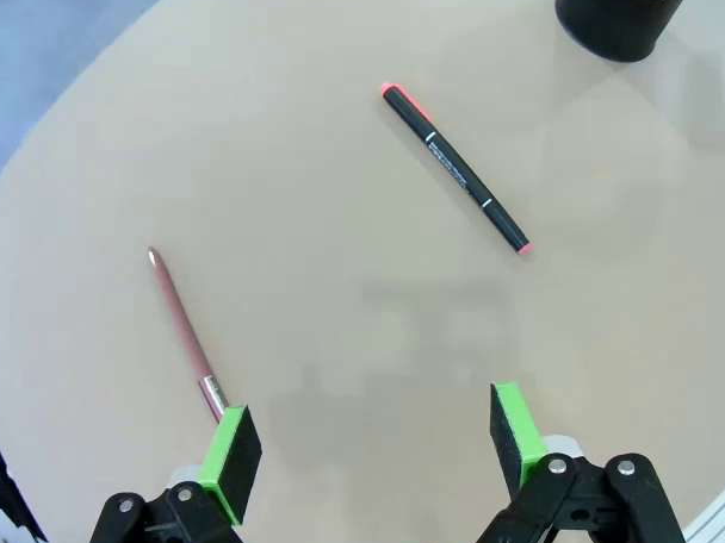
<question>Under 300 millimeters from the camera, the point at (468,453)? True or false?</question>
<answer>True</answer>
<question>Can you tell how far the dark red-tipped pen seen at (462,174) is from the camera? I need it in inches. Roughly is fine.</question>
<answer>About 10 inches</answer>
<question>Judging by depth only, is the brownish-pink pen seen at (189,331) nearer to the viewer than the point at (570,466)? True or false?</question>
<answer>False</answer>
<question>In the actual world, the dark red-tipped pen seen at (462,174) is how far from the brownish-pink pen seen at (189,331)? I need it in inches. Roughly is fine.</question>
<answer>About 8 inches</answer>
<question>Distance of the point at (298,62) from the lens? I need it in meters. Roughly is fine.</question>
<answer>About 0.28 meters</answer>
